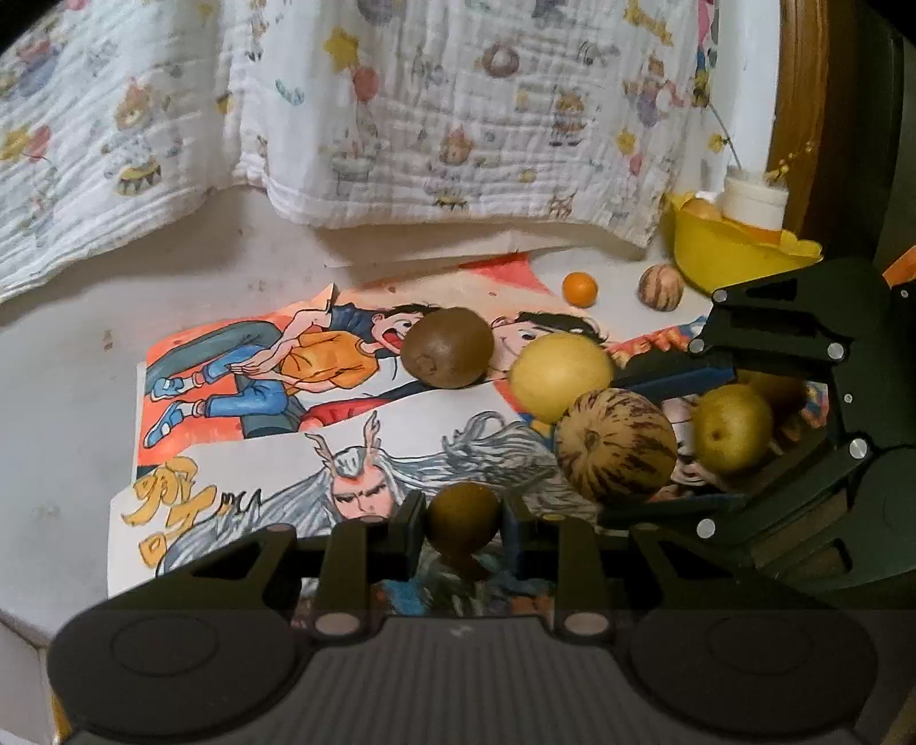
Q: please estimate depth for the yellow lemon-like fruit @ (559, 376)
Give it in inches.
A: 9.2 inches
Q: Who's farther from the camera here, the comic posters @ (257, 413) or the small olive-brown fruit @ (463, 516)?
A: the comic posters
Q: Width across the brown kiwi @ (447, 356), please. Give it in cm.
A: 6.1 centimeters
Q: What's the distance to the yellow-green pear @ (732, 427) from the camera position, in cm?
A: 20.1 centimeters
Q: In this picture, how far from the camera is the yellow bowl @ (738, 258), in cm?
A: 37.0 centimeters
